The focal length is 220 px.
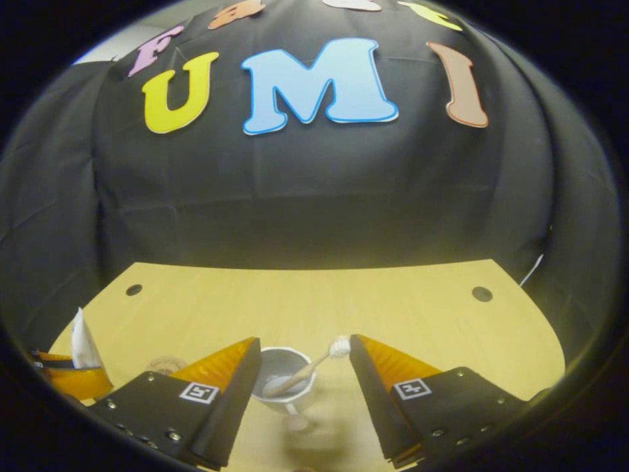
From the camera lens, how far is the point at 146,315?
1.041 feet

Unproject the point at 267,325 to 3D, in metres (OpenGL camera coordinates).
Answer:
(-0.079, -0.176, -0.332)

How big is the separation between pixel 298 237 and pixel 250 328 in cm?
27.4

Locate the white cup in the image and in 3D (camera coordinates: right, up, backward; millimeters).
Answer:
[279, 379], at (-41, -204, -209)

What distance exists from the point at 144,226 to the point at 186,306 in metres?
0.449

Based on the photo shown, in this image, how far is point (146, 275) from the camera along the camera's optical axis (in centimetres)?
45.6

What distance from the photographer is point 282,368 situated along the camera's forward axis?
20.8 centimetres

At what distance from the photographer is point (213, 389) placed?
62mm

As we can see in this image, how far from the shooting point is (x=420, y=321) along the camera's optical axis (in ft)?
1.025

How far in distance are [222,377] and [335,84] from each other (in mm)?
554

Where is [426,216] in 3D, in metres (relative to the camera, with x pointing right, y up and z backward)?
(0.269, 0.055, -0.458)

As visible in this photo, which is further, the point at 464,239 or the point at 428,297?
the point at 464,239

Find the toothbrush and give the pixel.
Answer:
(307, 372)

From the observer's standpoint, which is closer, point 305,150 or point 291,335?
point 291,335

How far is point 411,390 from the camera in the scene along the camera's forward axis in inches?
2.36

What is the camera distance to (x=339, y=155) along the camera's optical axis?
1.419 feet

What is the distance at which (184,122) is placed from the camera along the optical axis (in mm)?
442

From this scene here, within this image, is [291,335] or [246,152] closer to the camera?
[291,335]

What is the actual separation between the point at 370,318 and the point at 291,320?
0.137 meters
